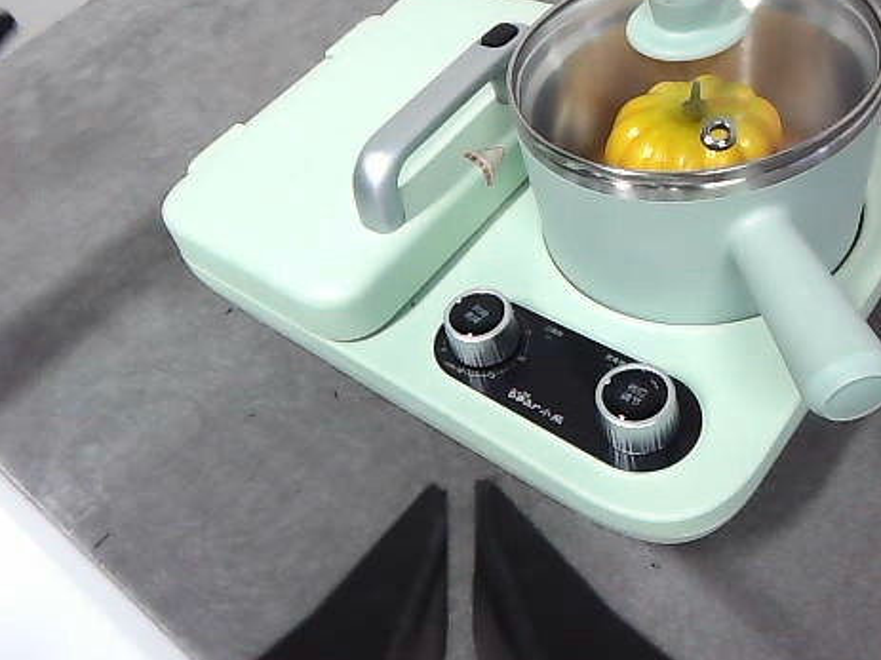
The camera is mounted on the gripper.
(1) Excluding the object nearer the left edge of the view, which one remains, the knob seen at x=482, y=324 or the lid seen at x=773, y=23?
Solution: the lid
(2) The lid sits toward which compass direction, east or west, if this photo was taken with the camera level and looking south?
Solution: west
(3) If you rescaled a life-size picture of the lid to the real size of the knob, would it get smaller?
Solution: yes
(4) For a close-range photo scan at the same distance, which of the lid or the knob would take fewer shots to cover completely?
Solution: the knob
